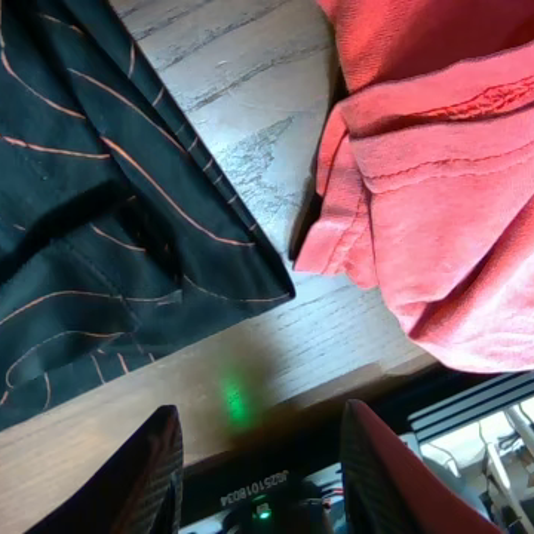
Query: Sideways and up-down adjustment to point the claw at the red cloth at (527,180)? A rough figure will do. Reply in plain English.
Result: Adjust 7 cm right and 4 cm up.
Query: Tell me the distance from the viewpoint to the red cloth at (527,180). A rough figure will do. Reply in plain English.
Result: Around 13 cm.
